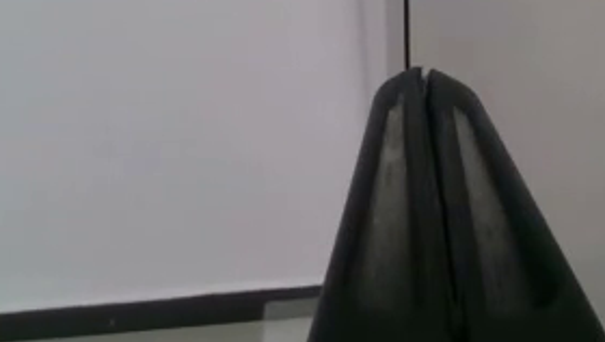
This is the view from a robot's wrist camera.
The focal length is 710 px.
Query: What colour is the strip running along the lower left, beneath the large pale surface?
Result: Black or very dark grey
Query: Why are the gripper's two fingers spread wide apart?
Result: They aren't spread apart; the two fingers are closed together.
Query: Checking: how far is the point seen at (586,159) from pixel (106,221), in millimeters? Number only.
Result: 564
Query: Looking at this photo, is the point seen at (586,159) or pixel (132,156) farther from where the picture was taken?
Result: pixel (132,156)
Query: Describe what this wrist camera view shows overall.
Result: A dark, tapered gripper with two fingers pressed together rises from the lower right of the view. Behind it are plain, pale surfaces, with a dark strip running along the bottom left and a thin dark vertical line above the gripper's tip. No object is being held between the fingers.
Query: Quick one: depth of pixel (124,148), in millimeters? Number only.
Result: 725
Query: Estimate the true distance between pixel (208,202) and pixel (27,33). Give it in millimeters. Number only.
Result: 259
